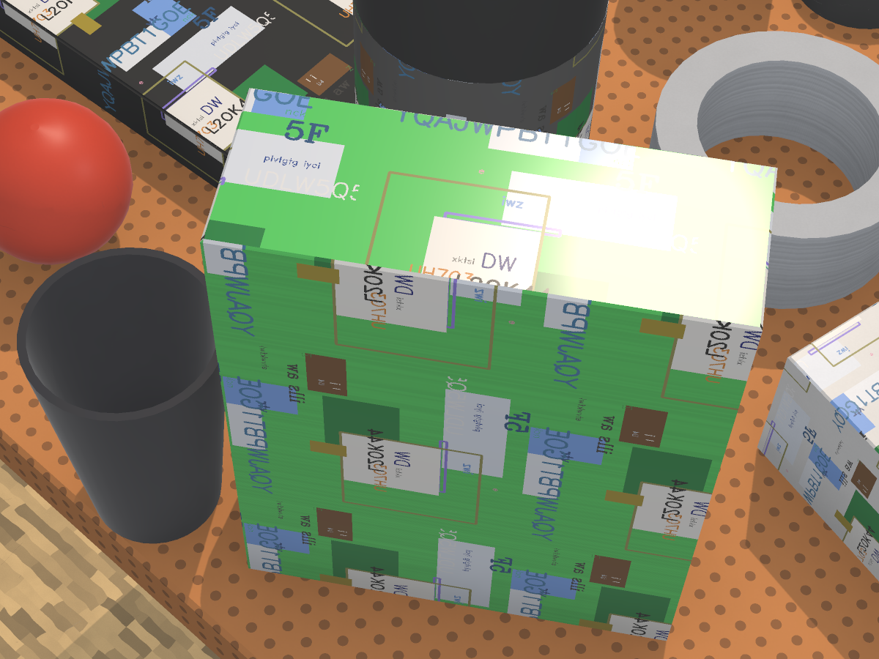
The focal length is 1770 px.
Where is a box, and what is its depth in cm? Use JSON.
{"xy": [480, 354], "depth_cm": 51.0}
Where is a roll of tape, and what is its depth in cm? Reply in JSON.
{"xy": [806, 111], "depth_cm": 76.0}
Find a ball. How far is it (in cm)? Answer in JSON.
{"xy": [59, 181], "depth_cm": 68.1}
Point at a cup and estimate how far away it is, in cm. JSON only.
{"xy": [130, 362], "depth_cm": 64.7}
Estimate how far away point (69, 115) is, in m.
0.693
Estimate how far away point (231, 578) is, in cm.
65.3
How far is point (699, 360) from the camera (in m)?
0.493
